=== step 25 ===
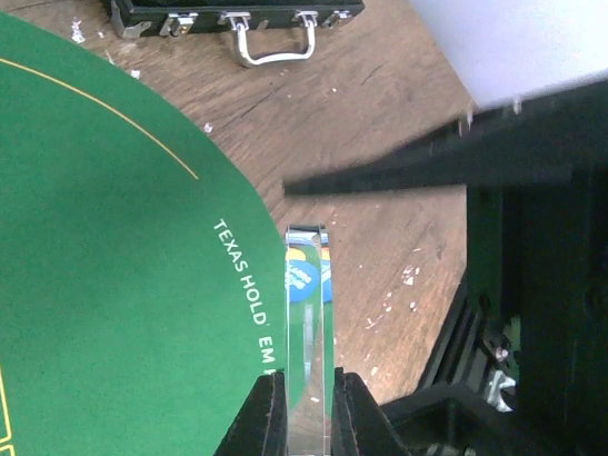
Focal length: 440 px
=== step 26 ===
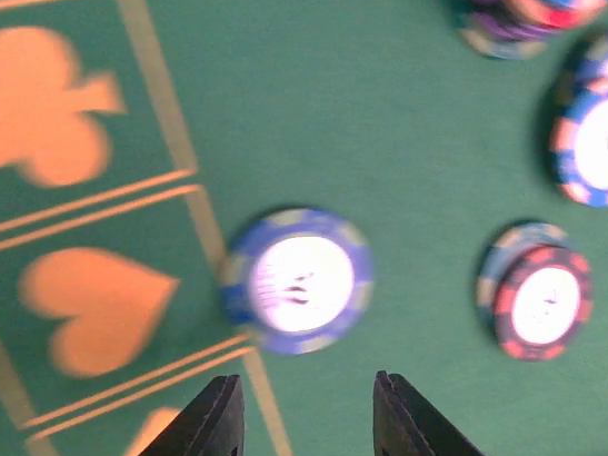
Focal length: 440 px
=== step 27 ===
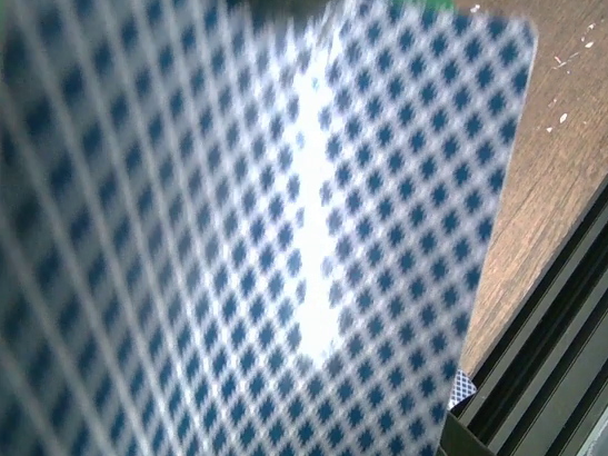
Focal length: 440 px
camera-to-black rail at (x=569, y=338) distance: 31 cm
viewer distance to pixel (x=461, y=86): 6 cm
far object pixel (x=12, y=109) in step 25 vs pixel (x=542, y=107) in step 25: pixel (x=12, y=109) in step 25
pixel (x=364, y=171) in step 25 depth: 10 cm
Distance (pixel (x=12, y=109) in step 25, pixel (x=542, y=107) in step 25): 30 cm
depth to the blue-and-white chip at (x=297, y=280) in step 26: 11 cm
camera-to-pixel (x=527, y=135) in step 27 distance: 32 cm
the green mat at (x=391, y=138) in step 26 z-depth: 12 cm
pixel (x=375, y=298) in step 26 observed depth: 13 cm
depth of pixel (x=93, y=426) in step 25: 24 cm
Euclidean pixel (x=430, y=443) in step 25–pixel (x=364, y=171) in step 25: 10 cm
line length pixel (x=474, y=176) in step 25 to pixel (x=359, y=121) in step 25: 41 cm
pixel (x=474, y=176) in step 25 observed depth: 10 cm
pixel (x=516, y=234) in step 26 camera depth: 14 cm
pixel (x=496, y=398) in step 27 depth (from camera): 30 cm
